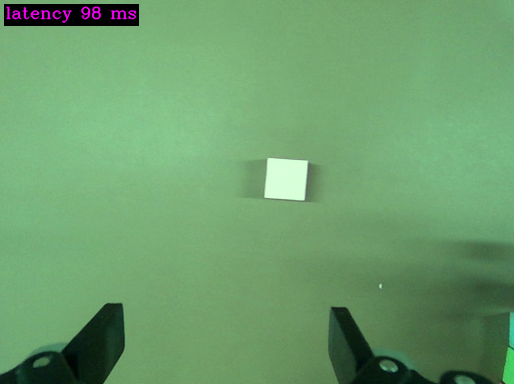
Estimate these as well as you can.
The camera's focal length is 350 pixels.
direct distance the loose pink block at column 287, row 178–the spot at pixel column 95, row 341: 42.4 centimeters
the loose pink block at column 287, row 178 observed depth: 52.6 centimeters
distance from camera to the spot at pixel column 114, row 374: 62.1 centimeters
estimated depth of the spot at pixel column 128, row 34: 58.2 centimeters
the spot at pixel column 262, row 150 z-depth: 58.7 centimeters
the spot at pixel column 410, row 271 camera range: 59.1 centimeters
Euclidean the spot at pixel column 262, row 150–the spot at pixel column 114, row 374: 48.4 centimeters
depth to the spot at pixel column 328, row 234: 59.2 centimeters
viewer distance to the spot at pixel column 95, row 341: 12.1 centimeters
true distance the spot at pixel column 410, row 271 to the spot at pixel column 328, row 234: 15.2 centimeters
